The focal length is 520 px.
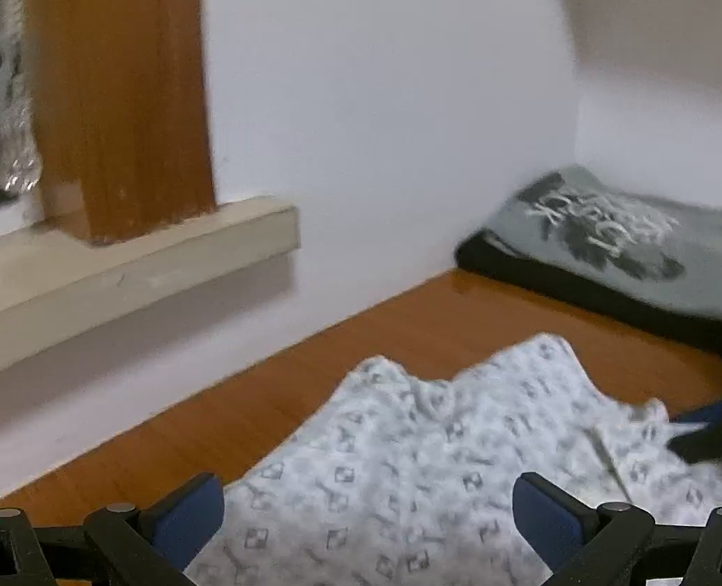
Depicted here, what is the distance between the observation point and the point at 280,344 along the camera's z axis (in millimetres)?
372

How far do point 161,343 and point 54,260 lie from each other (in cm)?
8.6

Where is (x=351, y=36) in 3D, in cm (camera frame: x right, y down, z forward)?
(-0.7, -18.7, 34.8)

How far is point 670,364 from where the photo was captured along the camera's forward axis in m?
0.356

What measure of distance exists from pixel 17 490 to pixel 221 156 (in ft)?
0.752

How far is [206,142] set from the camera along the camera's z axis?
0.898 feet

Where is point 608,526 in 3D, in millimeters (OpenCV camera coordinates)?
(46, 42, 82)

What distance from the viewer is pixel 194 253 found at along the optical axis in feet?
0.856

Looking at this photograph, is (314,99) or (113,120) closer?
(113,120)

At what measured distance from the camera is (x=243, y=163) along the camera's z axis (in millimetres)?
311

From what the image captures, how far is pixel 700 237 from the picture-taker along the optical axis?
479 mm

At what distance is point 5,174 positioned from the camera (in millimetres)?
254

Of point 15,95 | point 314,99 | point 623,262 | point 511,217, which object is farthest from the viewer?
point 511,217

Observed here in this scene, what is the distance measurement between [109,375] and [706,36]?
2.429 ft

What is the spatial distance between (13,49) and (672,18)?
2.317 feet

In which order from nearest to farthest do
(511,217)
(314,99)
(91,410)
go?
(91,410) → (314,99) → (511,217)

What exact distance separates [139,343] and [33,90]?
16.1cm

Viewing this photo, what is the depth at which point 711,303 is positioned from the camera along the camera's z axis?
0.381 m

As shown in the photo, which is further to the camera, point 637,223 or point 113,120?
point 637,223

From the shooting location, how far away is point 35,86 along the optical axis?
22.7 cm

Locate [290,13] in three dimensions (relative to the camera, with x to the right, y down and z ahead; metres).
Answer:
(-0.046, -0.183, 0.304)

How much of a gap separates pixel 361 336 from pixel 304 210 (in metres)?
0.105

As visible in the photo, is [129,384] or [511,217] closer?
[129,384]
